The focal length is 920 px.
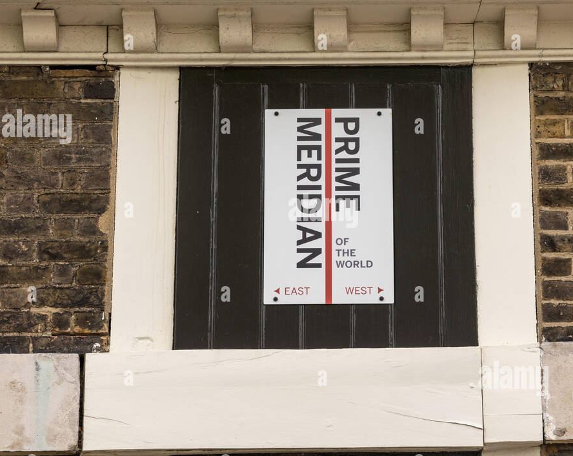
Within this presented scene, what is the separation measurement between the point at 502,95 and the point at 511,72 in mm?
151

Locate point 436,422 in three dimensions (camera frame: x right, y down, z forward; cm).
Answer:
(76, 98, 461)

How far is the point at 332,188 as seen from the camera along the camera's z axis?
5001 millimetres

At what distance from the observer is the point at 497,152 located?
197 inches

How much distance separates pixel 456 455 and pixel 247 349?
1213 millimetres

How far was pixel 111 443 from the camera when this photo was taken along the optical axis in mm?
4645

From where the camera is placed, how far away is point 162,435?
4.65 metres

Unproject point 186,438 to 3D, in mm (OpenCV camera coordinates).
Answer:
(-505, 1062, 4642)

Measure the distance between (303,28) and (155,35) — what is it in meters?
0.82

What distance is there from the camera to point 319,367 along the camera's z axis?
4.70 m

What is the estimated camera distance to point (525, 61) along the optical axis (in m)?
5.06

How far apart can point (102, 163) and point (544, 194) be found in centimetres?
242

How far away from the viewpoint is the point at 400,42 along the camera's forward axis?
5115mm

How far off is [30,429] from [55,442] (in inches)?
5.7

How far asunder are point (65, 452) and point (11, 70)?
2.12m

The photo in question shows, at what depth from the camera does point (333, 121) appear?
5.09 m

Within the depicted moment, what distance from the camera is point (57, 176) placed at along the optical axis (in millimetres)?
5078

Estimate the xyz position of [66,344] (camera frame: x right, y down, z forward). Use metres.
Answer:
(-1.16, 0.61, 4.87)
